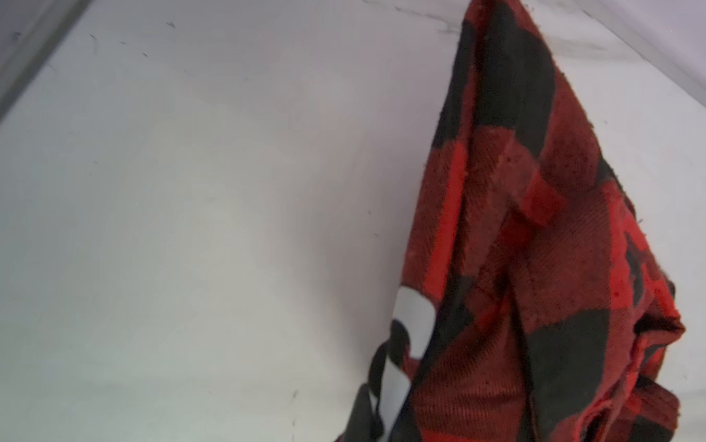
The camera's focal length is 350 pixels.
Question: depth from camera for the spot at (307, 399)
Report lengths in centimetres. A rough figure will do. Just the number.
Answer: 21

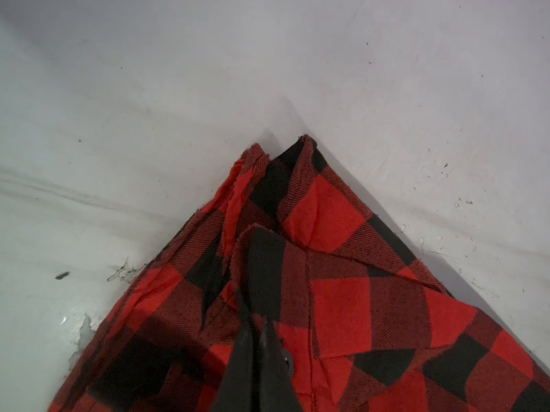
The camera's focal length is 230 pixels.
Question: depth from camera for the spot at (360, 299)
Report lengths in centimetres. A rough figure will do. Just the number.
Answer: 13

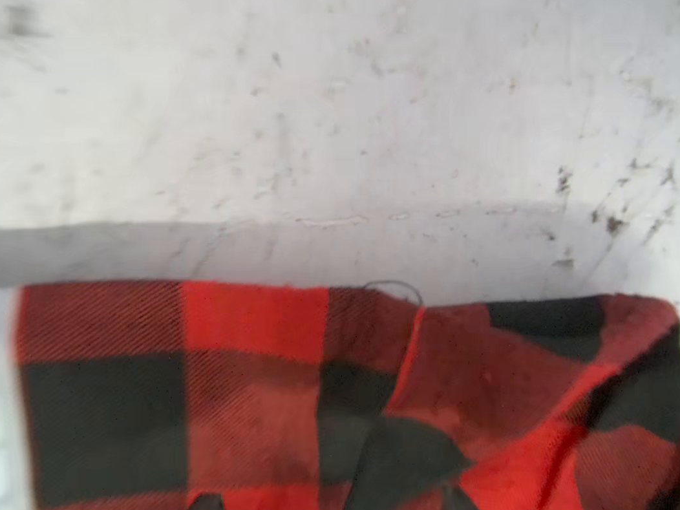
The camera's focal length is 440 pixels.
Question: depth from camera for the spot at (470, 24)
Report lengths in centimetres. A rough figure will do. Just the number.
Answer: 12

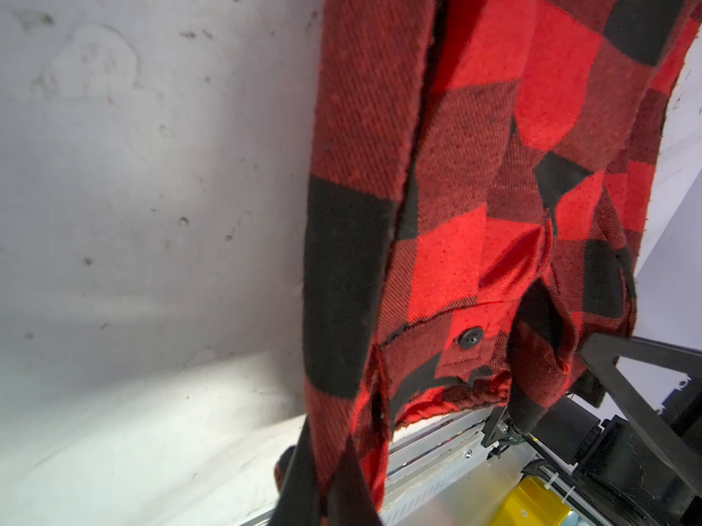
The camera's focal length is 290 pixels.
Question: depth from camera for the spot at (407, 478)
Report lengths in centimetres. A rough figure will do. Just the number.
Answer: 27

